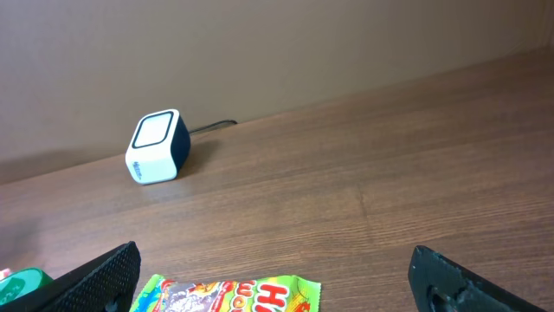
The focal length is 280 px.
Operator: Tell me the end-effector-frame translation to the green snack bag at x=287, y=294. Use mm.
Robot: Right by 11 mm, down by 134 mm, forward by 94 mm.
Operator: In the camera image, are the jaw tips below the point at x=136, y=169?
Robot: Yes.
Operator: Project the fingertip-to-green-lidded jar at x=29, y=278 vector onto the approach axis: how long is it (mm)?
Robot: Approx. 102 mm.
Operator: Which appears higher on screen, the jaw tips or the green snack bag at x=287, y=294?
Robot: The jaw tips.
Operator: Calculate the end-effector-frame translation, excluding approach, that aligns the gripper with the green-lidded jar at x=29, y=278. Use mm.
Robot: Left by 213 mm, down by 127 mm.
